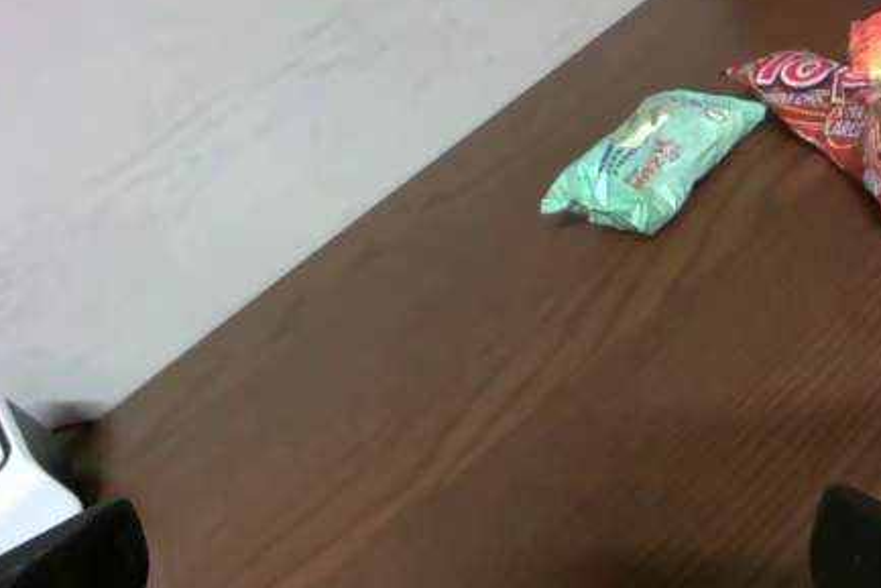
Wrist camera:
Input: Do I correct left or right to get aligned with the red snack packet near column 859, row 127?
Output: right
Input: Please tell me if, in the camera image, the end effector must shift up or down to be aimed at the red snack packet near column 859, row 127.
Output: up
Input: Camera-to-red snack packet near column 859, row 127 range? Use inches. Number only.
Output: 13.1
